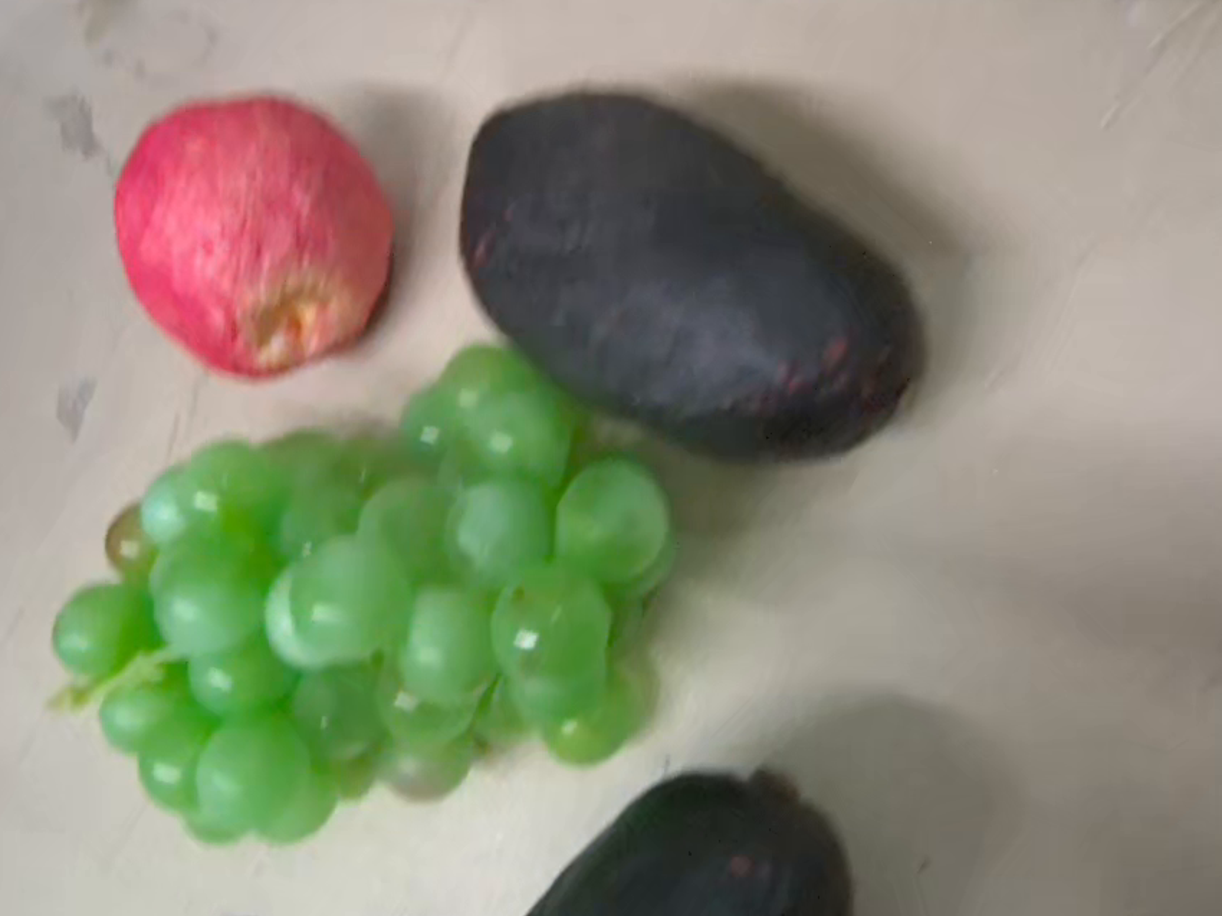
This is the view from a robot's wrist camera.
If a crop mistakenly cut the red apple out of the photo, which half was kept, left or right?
right
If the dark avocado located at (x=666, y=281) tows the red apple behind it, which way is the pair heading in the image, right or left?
right
